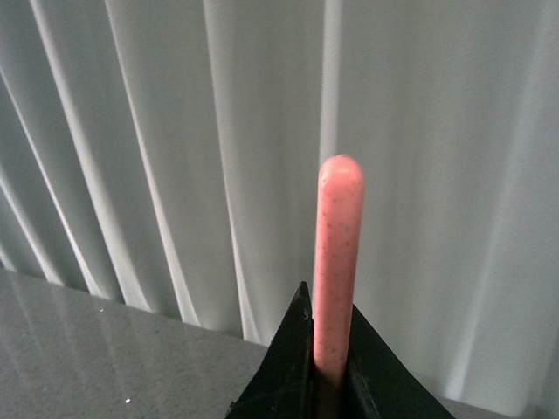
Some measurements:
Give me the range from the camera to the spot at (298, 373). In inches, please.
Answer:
2.5
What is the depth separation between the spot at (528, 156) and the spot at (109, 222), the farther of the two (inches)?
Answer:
11.5
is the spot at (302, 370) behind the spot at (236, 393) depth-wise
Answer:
Nope
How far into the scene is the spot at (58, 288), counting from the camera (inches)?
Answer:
31.8
